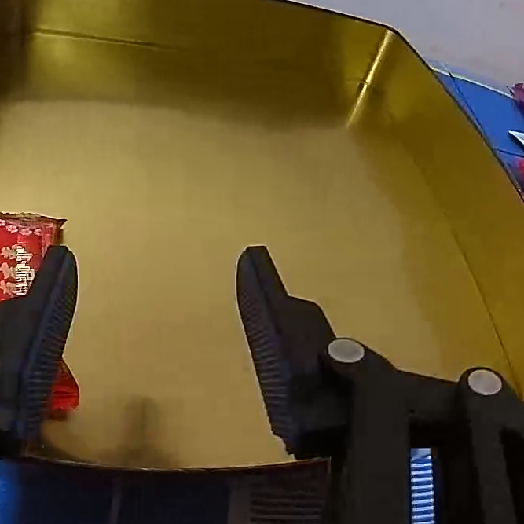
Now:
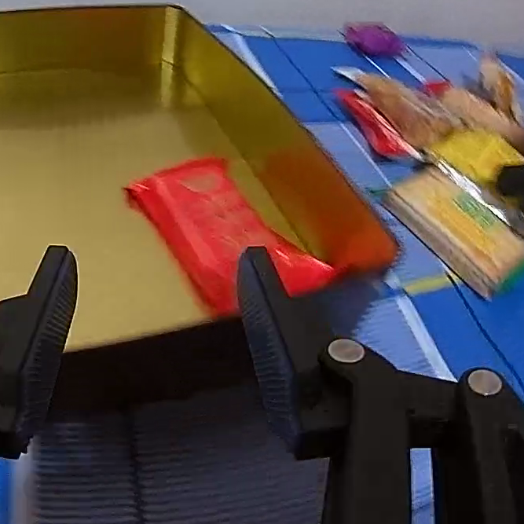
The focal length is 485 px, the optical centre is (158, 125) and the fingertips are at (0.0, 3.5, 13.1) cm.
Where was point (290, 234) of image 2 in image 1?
[482, 308]
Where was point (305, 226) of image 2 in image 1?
[501, 305]
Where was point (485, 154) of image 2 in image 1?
out of view
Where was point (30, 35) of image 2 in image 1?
[232, 18]
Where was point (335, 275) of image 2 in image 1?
out of view
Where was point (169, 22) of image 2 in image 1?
[384, 44]
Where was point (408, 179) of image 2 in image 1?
out of view
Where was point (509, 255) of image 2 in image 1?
out of view
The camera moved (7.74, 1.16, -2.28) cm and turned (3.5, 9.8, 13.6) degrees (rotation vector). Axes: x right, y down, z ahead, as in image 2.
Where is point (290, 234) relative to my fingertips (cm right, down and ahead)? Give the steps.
In image 1: (482, 308)
Lens distortion: too large to triangulate
Depth ~ 23.4 cm
Right of the camera ~ 6.6 cm
Down from the camera ~ 5.5 cm
From the fingertips = (right, down, depth) - fingertips = (6.6, 5.5, 23.4) - (0.0, 3.5, 13.1) = (6.6, 2.0, 10.3) cm
Is that point where the fingertips would close? no
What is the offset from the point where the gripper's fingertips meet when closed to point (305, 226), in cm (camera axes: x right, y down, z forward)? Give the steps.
In image 1: (501, 305)
Lens distortion: too large to triangulate
Depth ~ 22.5 cm
Right of the camera ~ 7.2 cm
Down from the camera ~ 4.9 cm
From the fingertips = (right, down, depth) - fingertips = (7.2, 4.9, 22.5) - (0.0, 3.5, 13.1) = (7.2, 1.4, 9.4) cm
Is that point where the fingertips would close? no
